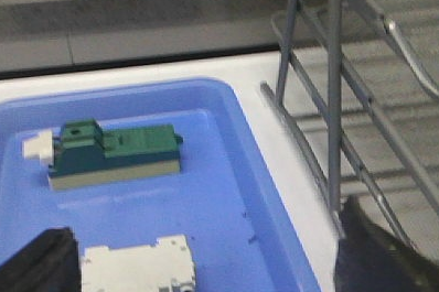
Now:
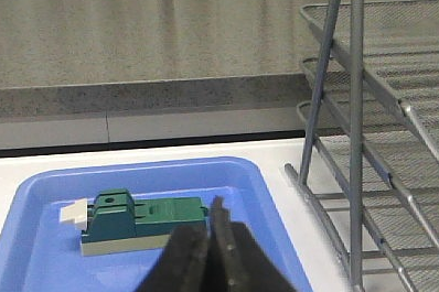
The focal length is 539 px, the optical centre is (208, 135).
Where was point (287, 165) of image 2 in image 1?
[262, 84]
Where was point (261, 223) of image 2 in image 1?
[237, 148]
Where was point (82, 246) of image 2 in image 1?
[50, 181]
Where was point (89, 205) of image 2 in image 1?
[55, 137]
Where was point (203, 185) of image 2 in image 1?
[176, 109]
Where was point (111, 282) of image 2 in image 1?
[84, 217]
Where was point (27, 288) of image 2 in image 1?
out of view
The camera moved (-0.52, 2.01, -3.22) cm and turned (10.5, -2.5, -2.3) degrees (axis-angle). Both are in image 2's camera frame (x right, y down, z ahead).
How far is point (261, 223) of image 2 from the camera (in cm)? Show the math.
Match in image 1: (237, 148)
Lens distortion: small
Without the rotation = (237, 148) rotated by (-10.5, 2.5, 2.3) degrees = (259, 250)
Shift in y = 250 − 223 = 27 px
Pixels from centre = 250 − 135 = 115 px
Depth = (focal length × move down − pixels from centre × move ahead) ÷ shift = (539 × 2.01 − 115 × (-3.22)) ÷ 27 = (1083.39 − (-370.3)) ÷ 27 = 1453.69 ÷ 27 = 53.8 cm
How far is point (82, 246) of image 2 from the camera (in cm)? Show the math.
Match in image 1: (50, 181)
Lens distortion: small
Without the rotation = (50, 181) rotated by (-10.5, 2.5, 2.3) degrees = (67, 276)
Shift in y = 276 − 246 = 30 px
Pixels from centre = 276 − 135 = 141 px
Depth = (focal length × move down − pixels from centre × move ahead) ÷ shift = (539 × 2.01 − 141 × (-3.22)) ÷ 30 = (1083.39 − (-454.02)) ÷ 30 = 1537.41 ÷ 30 = 51.2 cm
